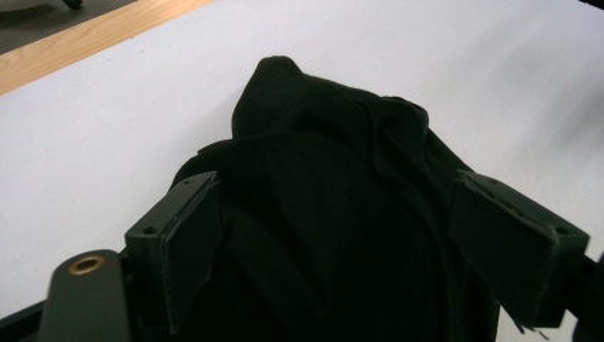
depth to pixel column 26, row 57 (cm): 30.9
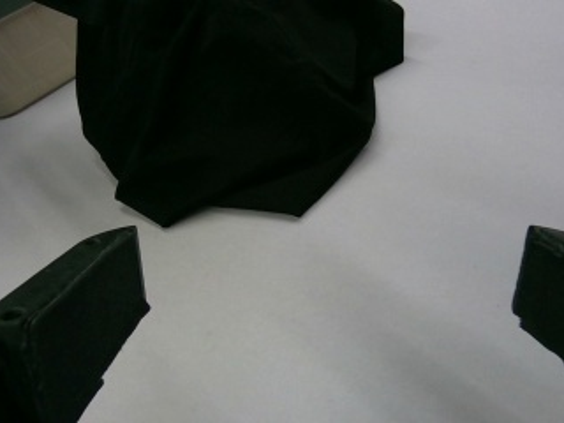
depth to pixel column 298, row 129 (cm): 22.1
